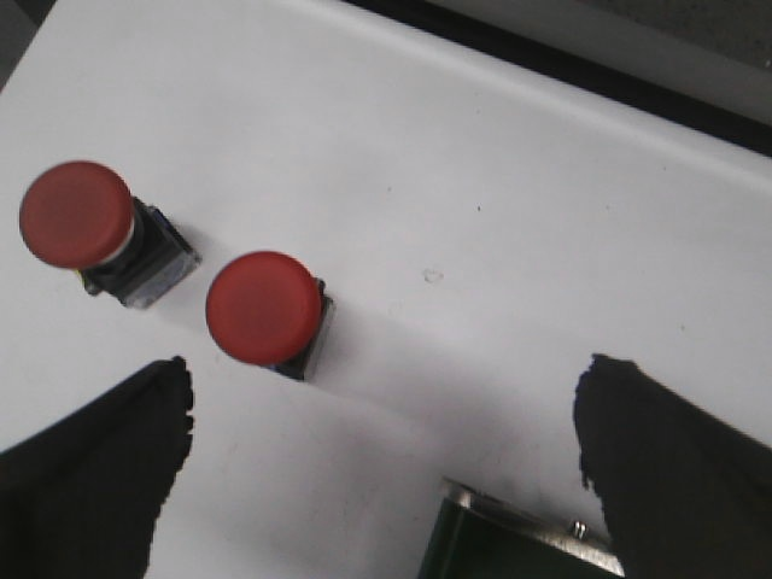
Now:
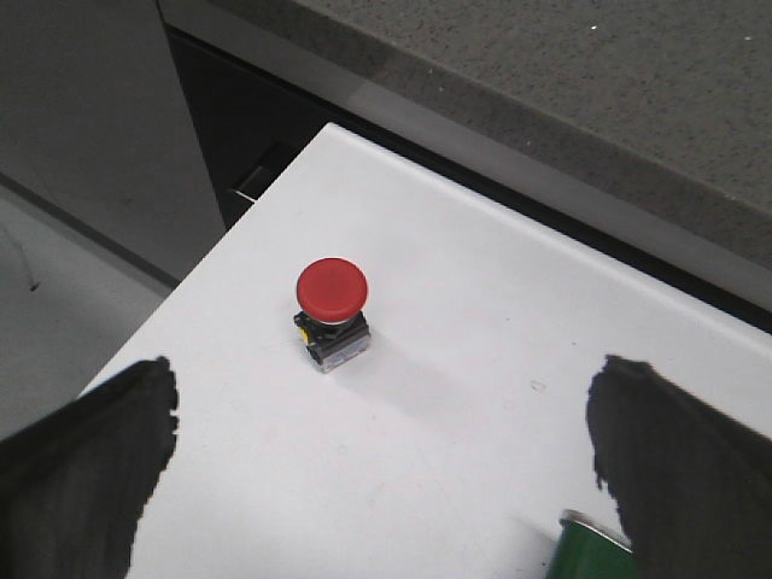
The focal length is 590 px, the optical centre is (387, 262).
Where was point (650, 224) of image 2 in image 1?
[572, 19]
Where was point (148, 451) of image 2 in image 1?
on the gripper
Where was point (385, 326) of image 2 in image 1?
[221, 226]
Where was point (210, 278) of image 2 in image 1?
out of view
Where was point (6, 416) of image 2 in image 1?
out of view
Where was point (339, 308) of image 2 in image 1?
[85, 245]
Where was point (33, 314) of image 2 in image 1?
out of view
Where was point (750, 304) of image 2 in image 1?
[717, 111]
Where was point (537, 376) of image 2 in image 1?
[431, 264]
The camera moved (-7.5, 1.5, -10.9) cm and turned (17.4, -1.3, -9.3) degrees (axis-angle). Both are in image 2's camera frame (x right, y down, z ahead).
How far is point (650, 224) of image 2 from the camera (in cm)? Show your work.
In image 1: (572, 19)
Lens distortion: small
Corrected for the turn = (572, 19) rotated by (-17.4, 1.3, 9.3) degrees = (595, 240)
Shift in x = 595 - 650 = -55 px
Pixels from centre = 595 - 387 = 208 px
Depth = (focal length * move right - pixels from centre * move ahead) / shift = (590 * (-7.5) - 208 * (-10.9)) / (-55) = (-4425 - (-2267.2)) / (-55) = -2157.8 / (-55) = 39.2 cm
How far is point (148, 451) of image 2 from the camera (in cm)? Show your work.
In image 1: it moves with the camera, so can't triangulate
Depth: about 9.1 cm
